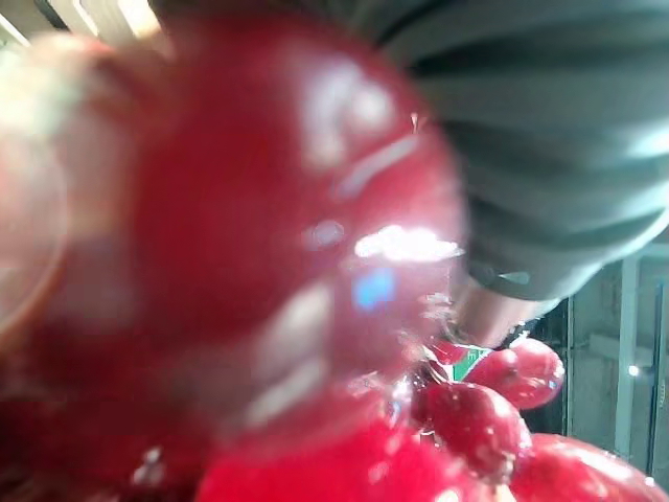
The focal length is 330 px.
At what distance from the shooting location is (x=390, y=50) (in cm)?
6.5

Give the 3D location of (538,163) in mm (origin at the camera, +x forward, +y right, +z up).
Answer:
(56, 34, 18)

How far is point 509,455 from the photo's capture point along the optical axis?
66 millimetres

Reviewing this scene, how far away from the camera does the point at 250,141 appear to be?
0.064m

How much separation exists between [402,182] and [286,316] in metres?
0.043

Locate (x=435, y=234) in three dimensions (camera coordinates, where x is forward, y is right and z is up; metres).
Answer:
(0.078, 0.022, 0.009)

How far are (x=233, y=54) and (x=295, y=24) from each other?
0.64 inches

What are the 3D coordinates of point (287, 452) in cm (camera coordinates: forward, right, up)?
(6.4, -1.0, -3.5)

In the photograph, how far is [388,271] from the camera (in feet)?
0.237

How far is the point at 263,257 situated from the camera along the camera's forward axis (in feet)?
0.209

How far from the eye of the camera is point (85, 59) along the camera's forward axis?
6.2cm

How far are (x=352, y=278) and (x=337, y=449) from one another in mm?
34

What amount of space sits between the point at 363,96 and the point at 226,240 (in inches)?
1.71

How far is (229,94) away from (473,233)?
0.058 meters

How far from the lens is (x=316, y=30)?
69mm

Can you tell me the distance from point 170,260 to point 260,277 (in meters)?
0.016

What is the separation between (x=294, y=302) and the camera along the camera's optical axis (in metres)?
0.062

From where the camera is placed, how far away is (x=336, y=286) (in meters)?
0.065
